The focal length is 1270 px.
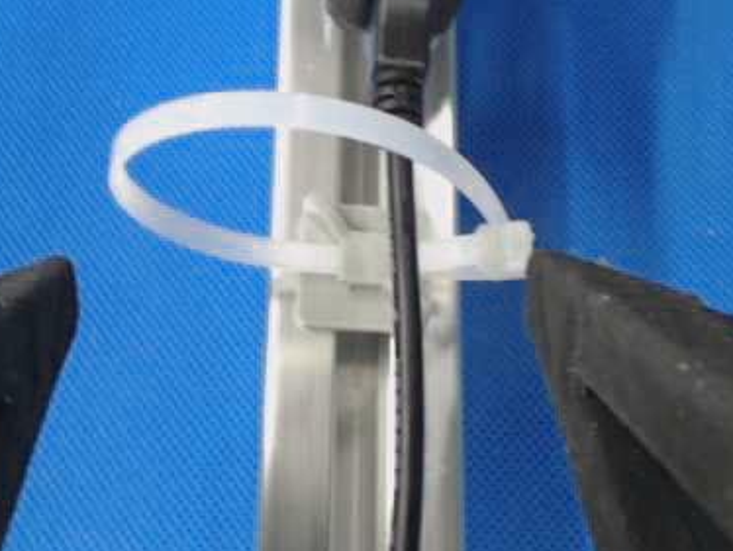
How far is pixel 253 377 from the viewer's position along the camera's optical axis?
0.217 meters

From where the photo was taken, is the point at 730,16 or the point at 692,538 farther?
the point at 730,16

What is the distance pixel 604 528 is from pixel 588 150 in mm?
117

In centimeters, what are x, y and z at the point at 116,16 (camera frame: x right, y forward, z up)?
(-4.8, 24.4, 5.0)

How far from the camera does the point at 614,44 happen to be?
245 mm

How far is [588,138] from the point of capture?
23.7cm

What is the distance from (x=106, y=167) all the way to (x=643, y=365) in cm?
14.0

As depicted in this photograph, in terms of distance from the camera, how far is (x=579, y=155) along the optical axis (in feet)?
0.774

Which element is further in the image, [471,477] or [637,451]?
[471,477]

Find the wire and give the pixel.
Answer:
(406,416)

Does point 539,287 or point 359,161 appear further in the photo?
point 359,161

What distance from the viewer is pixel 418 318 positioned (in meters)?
0.176

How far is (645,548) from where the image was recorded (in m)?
0.124

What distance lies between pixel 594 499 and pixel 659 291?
0.022 m

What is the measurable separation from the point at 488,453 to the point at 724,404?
0.115 m

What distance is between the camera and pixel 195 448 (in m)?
0.212

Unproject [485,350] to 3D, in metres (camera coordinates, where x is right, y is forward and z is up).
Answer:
(0.020, 0.220, -0.013)

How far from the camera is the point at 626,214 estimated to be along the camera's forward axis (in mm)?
232
